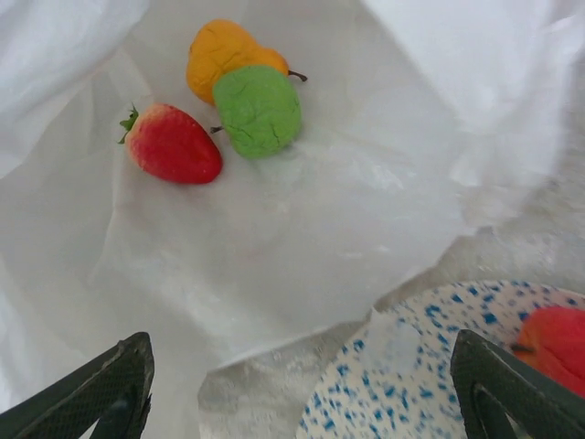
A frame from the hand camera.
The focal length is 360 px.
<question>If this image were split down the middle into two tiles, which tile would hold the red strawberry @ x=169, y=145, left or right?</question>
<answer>left</answer>
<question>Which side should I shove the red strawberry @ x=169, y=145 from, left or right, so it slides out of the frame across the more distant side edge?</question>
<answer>left</answer>
